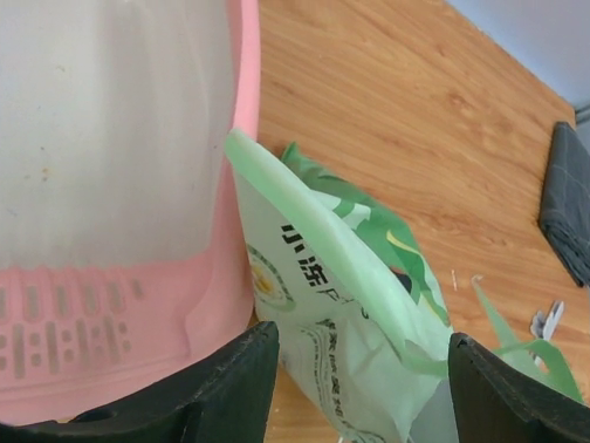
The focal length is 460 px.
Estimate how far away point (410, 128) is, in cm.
56.0
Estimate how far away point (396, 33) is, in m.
0.571
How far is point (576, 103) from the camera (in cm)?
90.8
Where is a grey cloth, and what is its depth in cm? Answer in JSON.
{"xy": [571, 223], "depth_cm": 75.0}
